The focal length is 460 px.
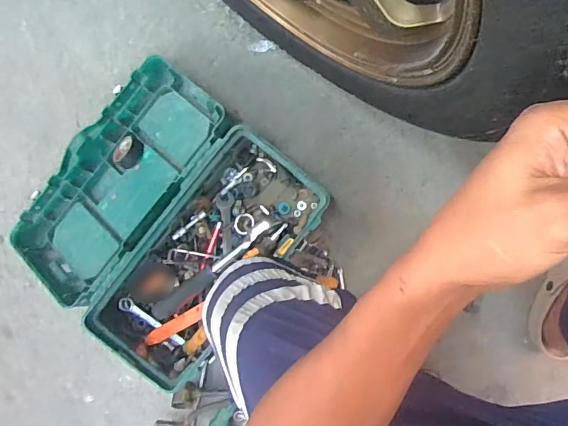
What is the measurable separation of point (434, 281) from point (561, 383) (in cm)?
65.0

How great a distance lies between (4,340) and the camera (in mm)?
806

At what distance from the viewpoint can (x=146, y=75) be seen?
0.73 meters

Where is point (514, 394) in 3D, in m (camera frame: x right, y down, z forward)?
(0.387, 0.305, 0.721)

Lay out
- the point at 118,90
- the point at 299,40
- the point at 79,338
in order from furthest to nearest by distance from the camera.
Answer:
1. the point at 79,338
2. the point at 118,90
3. the point at 299,40

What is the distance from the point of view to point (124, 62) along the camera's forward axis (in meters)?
0.78

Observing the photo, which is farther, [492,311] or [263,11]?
[492,311]

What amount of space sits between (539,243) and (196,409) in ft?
2.29

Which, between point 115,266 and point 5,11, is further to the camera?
point 5,11

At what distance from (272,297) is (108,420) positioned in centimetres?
50.2

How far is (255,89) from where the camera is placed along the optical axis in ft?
2.45

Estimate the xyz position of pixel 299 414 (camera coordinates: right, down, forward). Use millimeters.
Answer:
(11, 131, 296)

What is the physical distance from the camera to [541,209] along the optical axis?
0.598 ft

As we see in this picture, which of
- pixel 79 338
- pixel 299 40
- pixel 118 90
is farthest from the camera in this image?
pixel 79 338

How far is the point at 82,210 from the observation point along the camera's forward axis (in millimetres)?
760

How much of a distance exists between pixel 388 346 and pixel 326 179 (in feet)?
1.60

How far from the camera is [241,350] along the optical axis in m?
0.50

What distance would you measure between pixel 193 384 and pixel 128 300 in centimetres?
17.1

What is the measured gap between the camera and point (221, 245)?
2.368 ft

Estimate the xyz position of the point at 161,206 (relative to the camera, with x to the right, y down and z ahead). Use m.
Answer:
(-0.167, -0.008, 0.662)

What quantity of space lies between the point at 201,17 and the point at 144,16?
9.3 cm

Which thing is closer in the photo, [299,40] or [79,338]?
[299,40]

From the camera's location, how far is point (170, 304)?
740 mm
